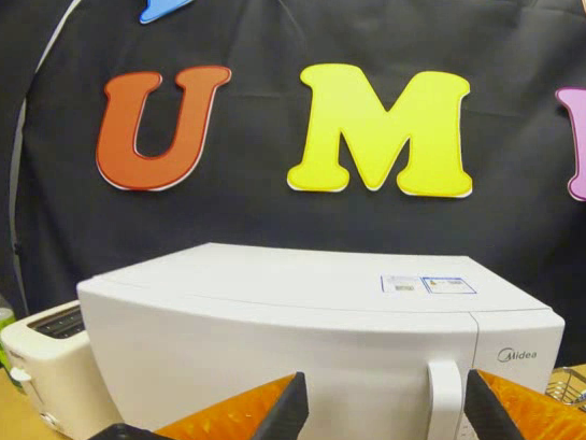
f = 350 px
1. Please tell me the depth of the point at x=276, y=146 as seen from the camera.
I'd estimate 24.6 inches.
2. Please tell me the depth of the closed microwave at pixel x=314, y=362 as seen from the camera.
I'd estimate 8.0 inches.
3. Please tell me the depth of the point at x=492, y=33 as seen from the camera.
I'd estimate 22.0 inches.
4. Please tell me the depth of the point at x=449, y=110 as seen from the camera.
I'd estimate 22.7 inches.
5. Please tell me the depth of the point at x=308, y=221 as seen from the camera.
I'd estimate 24.2 inches.
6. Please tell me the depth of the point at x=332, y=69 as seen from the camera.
I'd estimate 24.2 inches.
